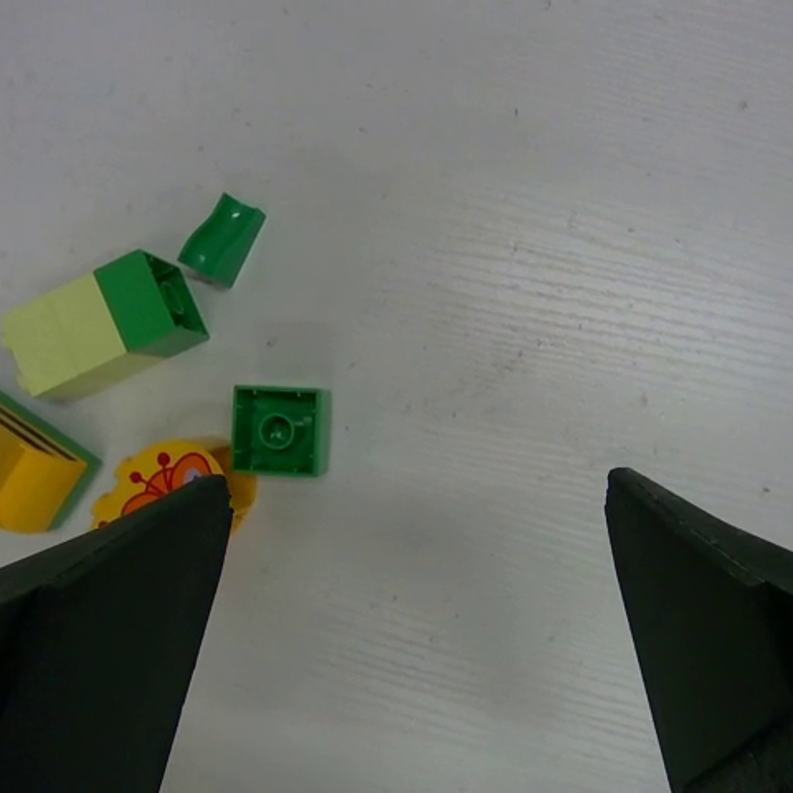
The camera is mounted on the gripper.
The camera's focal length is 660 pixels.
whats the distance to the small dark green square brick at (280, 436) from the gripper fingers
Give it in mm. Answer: Measured from the fingertips, the small dark green square brick at (280, 436) is 106mm away.
